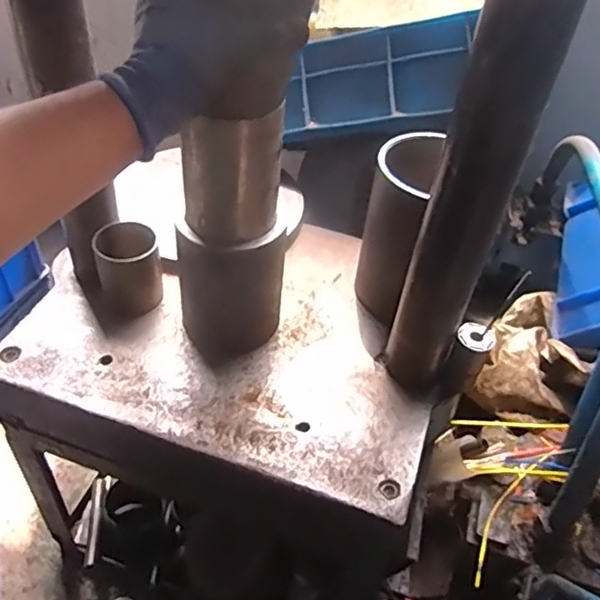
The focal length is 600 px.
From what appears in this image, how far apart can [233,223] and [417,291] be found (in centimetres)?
19.1

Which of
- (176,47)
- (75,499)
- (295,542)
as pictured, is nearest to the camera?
(176,47)

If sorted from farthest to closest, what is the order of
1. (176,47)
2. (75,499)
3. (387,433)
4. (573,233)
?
(75,499), (573,233), (387,433), (176,47)

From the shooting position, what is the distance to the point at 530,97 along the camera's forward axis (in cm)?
43.6

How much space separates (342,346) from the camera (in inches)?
26.92

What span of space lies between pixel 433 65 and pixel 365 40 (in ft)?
0.320

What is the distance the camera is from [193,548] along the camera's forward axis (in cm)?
89.0

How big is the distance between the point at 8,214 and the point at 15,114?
0.060 m

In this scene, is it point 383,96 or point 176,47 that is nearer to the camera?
point 176,47

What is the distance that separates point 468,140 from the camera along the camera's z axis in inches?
18.33

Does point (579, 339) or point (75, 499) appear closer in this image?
point (579, 339)

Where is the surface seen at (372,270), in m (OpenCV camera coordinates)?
(0.085, -0.035, 0.705)

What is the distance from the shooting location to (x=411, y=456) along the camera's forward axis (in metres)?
0.589

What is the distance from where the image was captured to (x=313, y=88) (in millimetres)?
812

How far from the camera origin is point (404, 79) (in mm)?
760

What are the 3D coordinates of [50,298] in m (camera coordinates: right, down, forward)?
(-0.291, -0.001, 0.694)

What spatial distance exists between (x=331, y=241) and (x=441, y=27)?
298 mm

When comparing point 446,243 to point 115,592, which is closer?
point 446,243

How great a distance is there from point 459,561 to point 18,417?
1.690 feet

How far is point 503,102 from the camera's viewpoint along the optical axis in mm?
440

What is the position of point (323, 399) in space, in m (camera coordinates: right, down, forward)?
(0.025, 0.105, 0.630)

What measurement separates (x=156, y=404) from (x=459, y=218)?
34.8cm

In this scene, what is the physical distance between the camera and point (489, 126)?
0.455m
